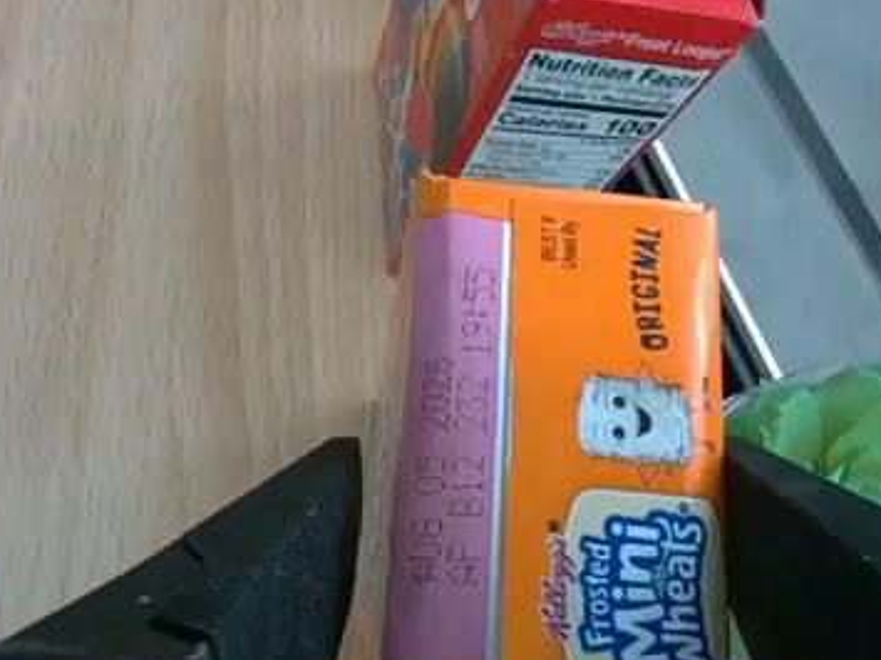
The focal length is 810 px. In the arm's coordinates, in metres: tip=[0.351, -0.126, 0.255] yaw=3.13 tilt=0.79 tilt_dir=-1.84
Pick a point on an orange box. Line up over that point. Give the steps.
Orange box: at (554, 497)
Where the gripper would land: (552, 480)
Gap right in the picture ≈ -0.004 m
Gap up in the picture ≈ -0.006 m
Picture right, in the arm's axes = (cos(yaw), sin(yaw)) = (cos(3.13), sin(3.13)) = (-1.000, 0.012)
Picture up, in the arm's axes = (-sin(yaw), cos(yaw)) = (-0.012, -1.000)
Move = gap right × picture right + gap up × picture up = -0.004 × (-1.000, 0.012) + (-0.006) × (-0.012, -1.000) = (0.004, 0.006) m
Target = tip + move = (0.351, -0.126) + (0.004, 0.006) = (0.355, -0.120) m
Length of the move = √(0.004² + 0.006²) = 0.007 m
Lined up before moving (within 0.02 m)? 0.007 < 0.02, so yes
